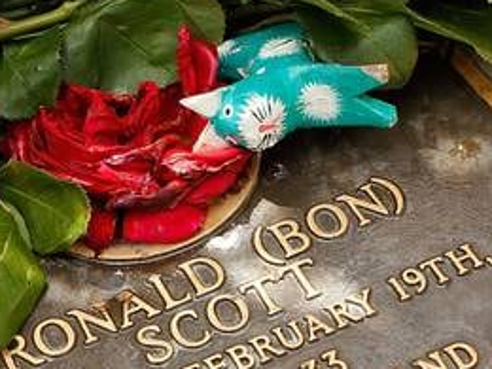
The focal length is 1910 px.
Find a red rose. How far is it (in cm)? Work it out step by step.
Position in the image: (135, 152)
Edge pixels: (2, 142), (248, 159)
Size in the image = sqrt((248 - 2)^2 + (159 - 142)^2) = 247 px
Actual size: about 6.5 cm
Distance from the camera = focal length * actual size / size in the image = 1910 * 6.5 / 247 = 50.3 cm
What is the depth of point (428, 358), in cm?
48.2
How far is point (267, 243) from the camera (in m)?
0.51
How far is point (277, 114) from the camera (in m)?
0.50
